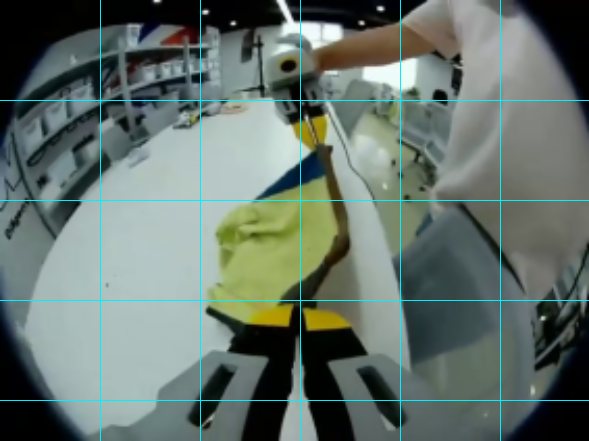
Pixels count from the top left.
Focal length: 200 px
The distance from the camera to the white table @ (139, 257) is 31.8 centimetres.
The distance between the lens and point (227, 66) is 363.9 centimetres.
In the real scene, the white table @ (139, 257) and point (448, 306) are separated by 58.2 centimetres, point to point.
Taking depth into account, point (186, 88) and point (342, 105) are 323.1 centimetres apart.
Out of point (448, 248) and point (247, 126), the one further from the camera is point (247, 126).
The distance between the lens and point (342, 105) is 103.7 centimetres.
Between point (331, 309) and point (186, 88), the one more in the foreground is point (331, 309).
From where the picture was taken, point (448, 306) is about 20.1 centimetres away.
